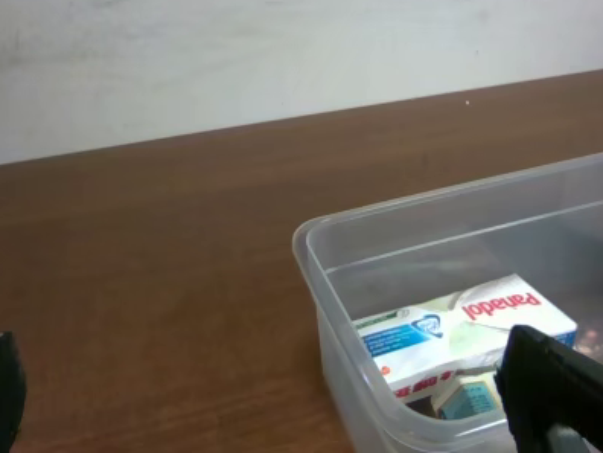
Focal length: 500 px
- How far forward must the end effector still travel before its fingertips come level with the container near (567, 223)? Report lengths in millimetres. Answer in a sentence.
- Moving straight along its axis, the tool tip reaches the level of the container near (567, 223) after 192 mm.
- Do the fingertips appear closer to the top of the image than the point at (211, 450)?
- Yes.
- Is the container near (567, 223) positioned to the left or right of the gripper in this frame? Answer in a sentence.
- From the hand's current position, the container near (567, 223) is to the right.
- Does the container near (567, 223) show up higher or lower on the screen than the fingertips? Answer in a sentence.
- The container near (567, 223) is higher in the photo.
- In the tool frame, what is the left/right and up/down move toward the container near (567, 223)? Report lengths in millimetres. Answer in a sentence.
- The in-plane displacement from the gripper axis to the container near (567, 223) amounts to 187 mm to the right and 87 mm down.
